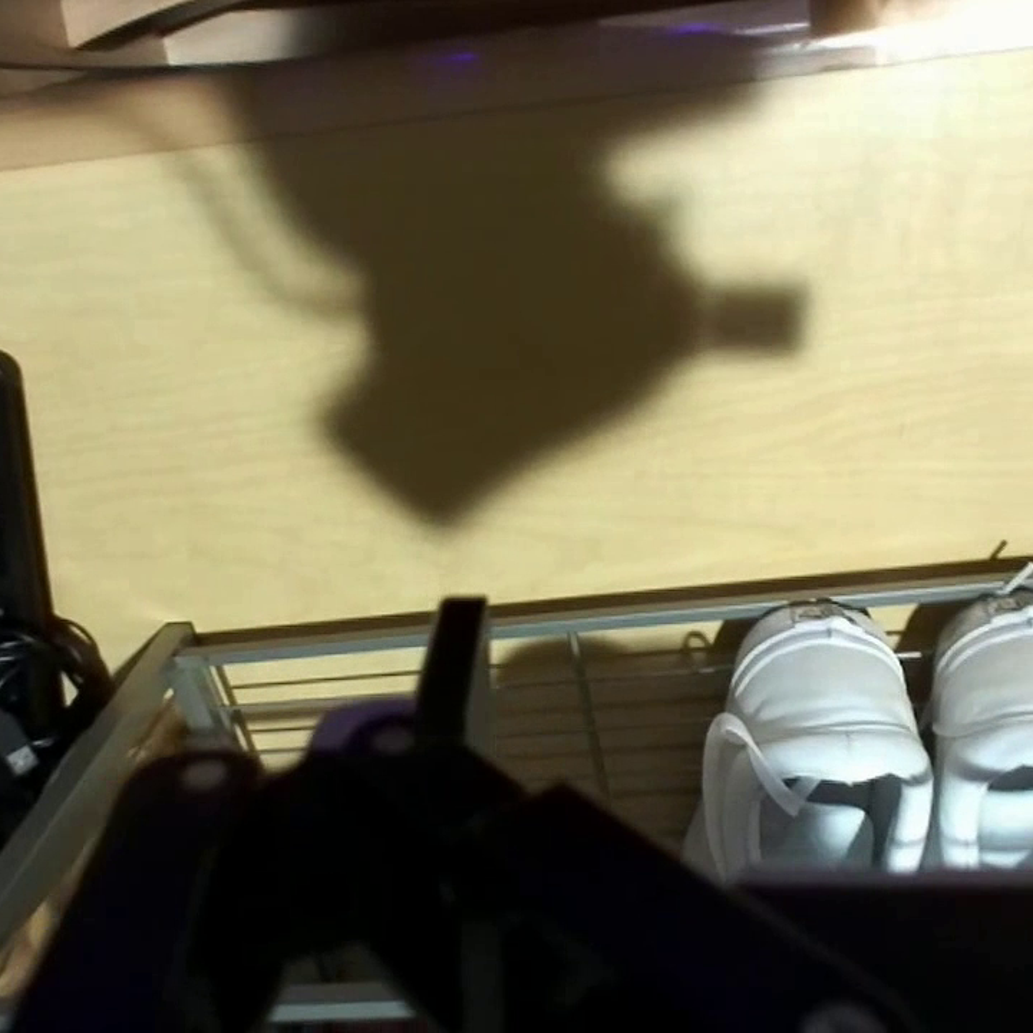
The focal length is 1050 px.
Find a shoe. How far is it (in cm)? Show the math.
Pixel: (817, 772)
Edge pixels: (704, 744), (916, 733)
Span in the image = √((916 - 704)² + (744 - 733)²) = 212 px
Actual span ≈ 8.7 cm
Depth = focal length × actual span / span in the image = 1050 × 8.7 / 212 = 43.1 cm
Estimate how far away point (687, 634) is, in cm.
52.3
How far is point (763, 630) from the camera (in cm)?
48.7
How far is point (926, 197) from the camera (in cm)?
41.0
